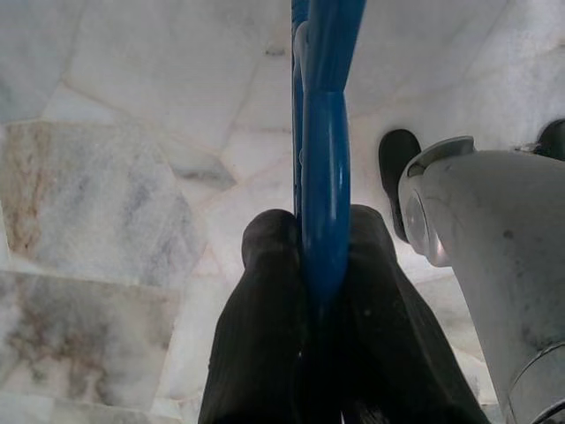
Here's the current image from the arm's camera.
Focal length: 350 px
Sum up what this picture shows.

It shows a blue object held between dark gripper fingers over a stone floor, with a grey, rounded piece of equipment on the right.

What's the camera's distance to the marble floor at (115, 177)?

67 centimeters

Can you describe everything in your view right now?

My dark gripper fingers are closed around a glossy blue bar-like object, above a pale, marble-like stone floor. A grey, rounded piece of equipment comes in from the right. Next to it is a dark, rounded shape that looks like a shoe, with another dark shape at the right edge.

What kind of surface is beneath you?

It is a pale stone floor that looks like marble, with grey and brownish patches.

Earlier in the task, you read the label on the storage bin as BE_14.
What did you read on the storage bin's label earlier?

The label on the storage bin read BE_14.

